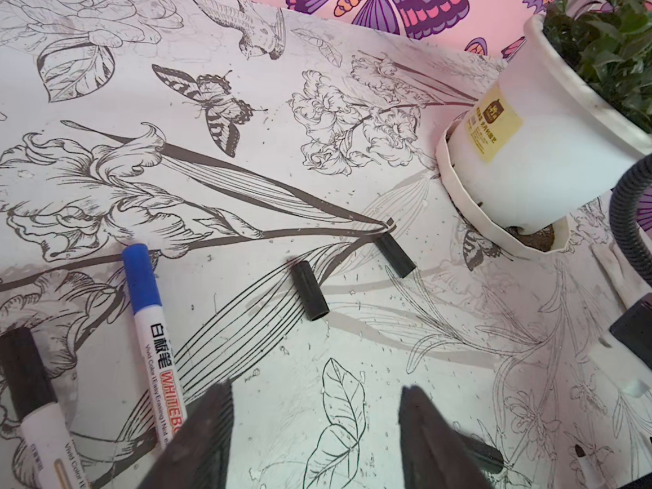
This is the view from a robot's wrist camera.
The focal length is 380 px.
**Question:** From the wrist camera's view, which side of the black-capped pen @ <41, 423> faces toward the gripper: right or left?
**Answer:** right

**Question:** Is it false or true that the blue-capped pen @ <152, 346> lies on the side of the black-capped pen @ <41, 423> opposite the right?
**Answer:** false

**Question:** Drag the blue-capped pen @ <152, 346> horizontally toward the nearest side edge of the frame. Which of its sides is at the front, right or left?
**Answer:** left

**Question:** Using the usual image convention with the origin at the top-left corner, which has a smaller row index: the black-capped pen @ <41, 423> or the blue-capped pen @ <152, 346>?
**Answer:** the blue-capped pen

